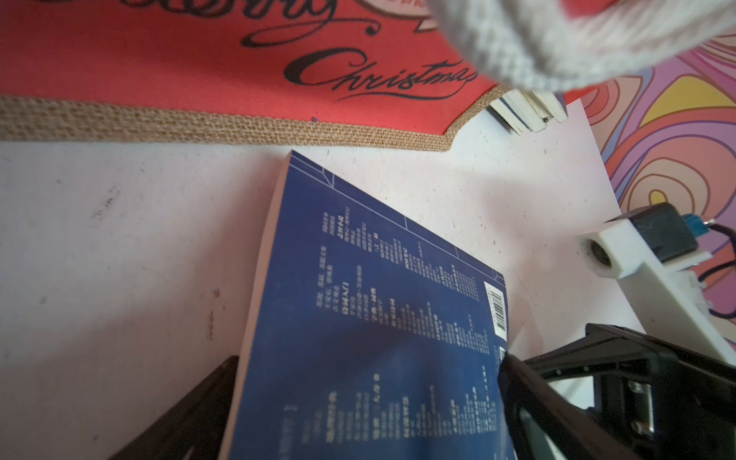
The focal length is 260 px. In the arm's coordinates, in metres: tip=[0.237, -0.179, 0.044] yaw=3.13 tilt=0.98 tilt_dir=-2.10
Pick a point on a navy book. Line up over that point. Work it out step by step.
Navy book: pixel (372, 326)
Going straight down, the gripper lands at: (368, 371)
Gap right in the image ~ 0.004 m
Gap up in the image ~ 0.015 m
Image right, in the arm's axes = (cos(yaw), sin(yaw)) = (cos(3.13), sin(3.13)) = (-1.000, 0.012)
Image up, in the arm's axes = (-sin(yaw), cos(yaw)) = (-0.012, -1.000)
Move = gap right * image right + gap up * image up = 0.004 * (-1.000, 0.012) + 0.015 * (-0.012, -1.000) = (-0.004, -0.015) m
Goal = tip + move = (0.237, -0.179) + (-0.004, -0.015) = (0.233, -0.194) m
Length of the move = sqrt((-0.004)**2 + (-0.015)**2) = 0.016 m
Lined up before moving (within 0.02 m)? 0.016 < 0.02, so yes
